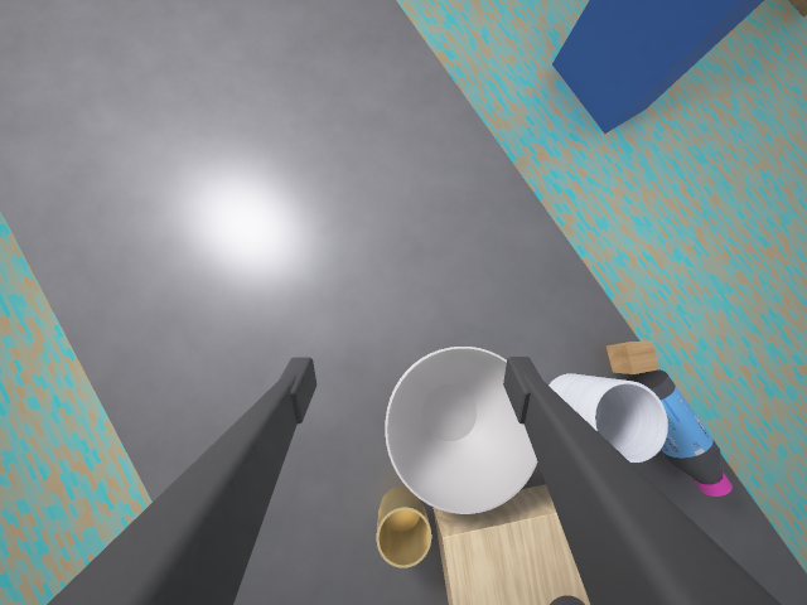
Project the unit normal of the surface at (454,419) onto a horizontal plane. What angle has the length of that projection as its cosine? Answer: approx. 90 deg
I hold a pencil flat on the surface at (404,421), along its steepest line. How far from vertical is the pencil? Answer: approx. 40 deg
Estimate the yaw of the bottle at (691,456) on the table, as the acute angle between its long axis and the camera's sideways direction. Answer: approx. 58 deg
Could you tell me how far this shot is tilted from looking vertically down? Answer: approx. 9 deg
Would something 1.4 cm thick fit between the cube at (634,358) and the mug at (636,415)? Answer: yes
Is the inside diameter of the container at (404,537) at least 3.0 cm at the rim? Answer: yes
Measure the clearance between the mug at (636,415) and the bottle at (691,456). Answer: approx. 1.7 cm
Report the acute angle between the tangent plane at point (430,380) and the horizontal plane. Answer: approx. 42 deg
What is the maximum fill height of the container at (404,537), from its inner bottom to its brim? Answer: approx. 5.3 cm
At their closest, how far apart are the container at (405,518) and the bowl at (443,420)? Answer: approx. 1.8 cm
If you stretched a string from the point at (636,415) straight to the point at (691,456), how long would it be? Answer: approx. 8.5 cm
